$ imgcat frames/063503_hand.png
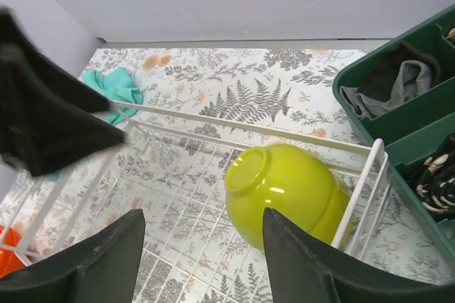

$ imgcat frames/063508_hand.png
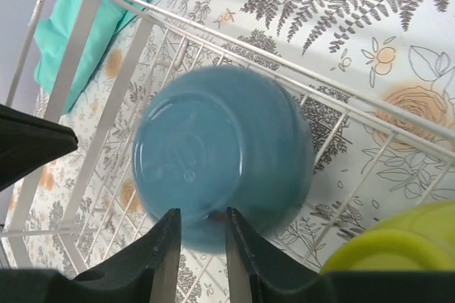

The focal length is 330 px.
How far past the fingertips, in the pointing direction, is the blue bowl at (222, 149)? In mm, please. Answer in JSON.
{"value_mm": 31}
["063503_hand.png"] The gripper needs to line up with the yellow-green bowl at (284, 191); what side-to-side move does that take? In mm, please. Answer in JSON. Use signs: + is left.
{"left_mm": -69}
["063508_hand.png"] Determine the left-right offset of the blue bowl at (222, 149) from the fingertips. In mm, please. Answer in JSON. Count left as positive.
{"left_mm": -9}
